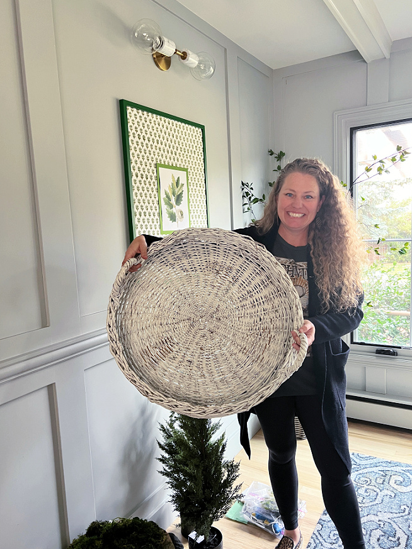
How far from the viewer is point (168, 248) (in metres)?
1.19

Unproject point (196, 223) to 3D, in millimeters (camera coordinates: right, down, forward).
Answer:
(-47, -262, 2088)

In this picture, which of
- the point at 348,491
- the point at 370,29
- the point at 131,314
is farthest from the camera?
the point at 370,29

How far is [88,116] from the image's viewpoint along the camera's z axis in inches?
58.5

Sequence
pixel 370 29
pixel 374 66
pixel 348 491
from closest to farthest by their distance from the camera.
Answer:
pixel 348 491 < pixel 370 29 < pixel 374 66

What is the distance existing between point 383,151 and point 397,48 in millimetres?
601

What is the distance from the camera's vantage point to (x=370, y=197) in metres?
2.70

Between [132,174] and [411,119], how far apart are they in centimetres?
186

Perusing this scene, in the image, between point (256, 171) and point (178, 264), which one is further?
point (256, 171)

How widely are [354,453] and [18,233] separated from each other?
2.18m

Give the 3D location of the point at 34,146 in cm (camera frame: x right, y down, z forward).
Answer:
(-54, -40, 126)

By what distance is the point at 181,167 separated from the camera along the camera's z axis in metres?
1.95

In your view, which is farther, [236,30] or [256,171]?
[256,171]

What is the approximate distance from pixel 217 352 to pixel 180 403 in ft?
0.77

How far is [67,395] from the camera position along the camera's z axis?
1.39 metres

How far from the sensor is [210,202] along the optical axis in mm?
2224

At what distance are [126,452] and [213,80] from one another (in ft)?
6.30

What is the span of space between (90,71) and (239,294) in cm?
100

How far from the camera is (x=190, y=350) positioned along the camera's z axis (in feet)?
4.00

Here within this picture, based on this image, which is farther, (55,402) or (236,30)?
(236,30)

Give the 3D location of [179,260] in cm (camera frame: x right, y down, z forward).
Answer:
(-8, -4, 121)

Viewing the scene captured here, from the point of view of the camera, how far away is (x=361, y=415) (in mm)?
2695

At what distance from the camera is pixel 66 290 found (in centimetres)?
138
